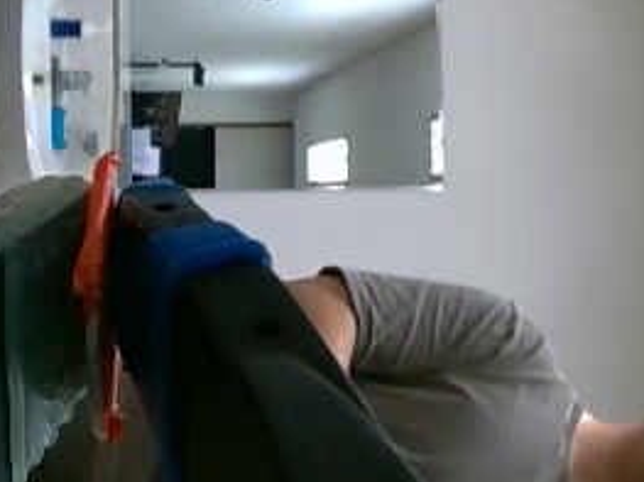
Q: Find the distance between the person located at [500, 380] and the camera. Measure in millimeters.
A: 1071 mm
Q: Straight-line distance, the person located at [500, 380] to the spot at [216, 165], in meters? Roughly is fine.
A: 1.93 m
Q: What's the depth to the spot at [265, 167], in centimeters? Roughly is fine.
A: 292 cm
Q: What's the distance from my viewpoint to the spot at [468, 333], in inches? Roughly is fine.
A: 42 in
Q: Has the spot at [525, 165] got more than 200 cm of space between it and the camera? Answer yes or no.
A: Yes
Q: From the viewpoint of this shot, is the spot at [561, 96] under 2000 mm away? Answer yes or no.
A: No
